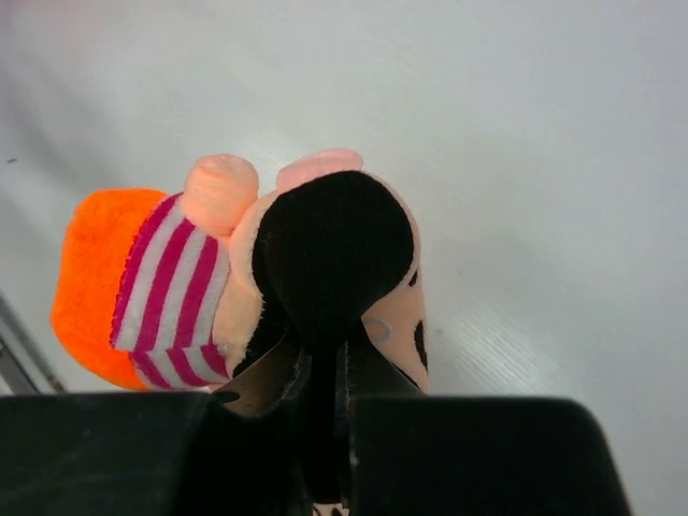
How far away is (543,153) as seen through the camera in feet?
1.013

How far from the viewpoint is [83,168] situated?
0.387m

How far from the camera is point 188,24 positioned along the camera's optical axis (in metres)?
0.395

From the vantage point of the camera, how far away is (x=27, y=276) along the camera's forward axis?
0.377 m

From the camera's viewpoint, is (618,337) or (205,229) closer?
(205,229)

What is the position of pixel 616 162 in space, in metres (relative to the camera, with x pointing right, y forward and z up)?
(0.191, 0.297, 0.069)

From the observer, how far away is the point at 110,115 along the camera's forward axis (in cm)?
39.3

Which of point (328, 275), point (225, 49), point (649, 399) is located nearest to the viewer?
point (328, 275)

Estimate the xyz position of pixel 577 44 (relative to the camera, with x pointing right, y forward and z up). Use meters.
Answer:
(0.176, 0.319, 0.164)

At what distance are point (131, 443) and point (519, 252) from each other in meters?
0.302

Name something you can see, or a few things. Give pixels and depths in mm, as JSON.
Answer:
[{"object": "boy doll", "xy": [176, 282], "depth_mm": 137}]

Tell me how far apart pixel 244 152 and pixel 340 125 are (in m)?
0.084

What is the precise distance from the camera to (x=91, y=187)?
381mm

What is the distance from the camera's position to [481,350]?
29.1cm

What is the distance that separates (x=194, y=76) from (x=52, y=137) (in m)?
0.152

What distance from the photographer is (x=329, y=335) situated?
0.108 metres

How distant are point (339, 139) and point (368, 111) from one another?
3.3 centimetres

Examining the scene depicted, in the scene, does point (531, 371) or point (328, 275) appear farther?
point (531, 371)
